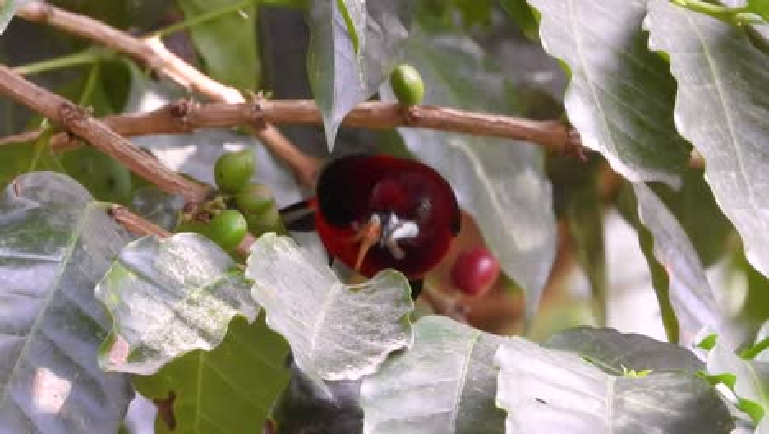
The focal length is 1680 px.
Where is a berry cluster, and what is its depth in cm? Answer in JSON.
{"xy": [235, 204], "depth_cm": 55.1}
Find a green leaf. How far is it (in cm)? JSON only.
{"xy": [485, 160], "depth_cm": 61.8}
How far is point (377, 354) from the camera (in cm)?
43.6
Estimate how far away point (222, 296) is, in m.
0.451
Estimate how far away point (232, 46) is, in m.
0.641
